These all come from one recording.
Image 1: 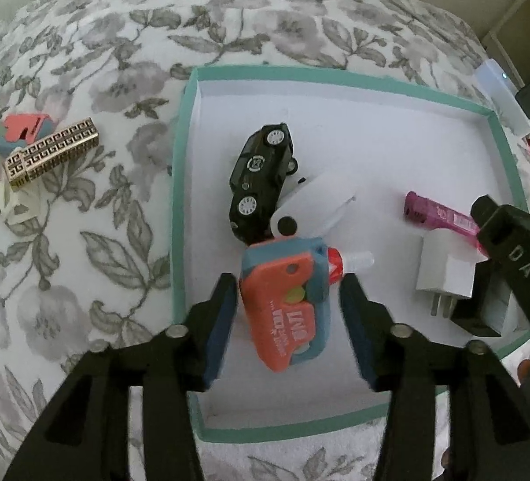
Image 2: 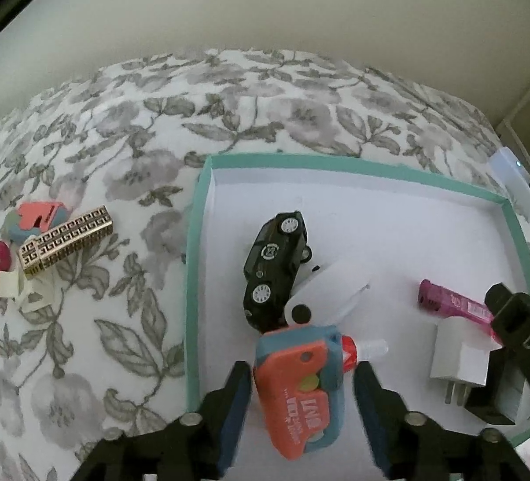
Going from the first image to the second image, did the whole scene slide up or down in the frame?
down

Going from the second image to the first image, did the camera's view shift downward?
yes

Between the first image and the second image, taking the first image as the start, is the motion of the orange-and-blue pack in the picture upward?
no

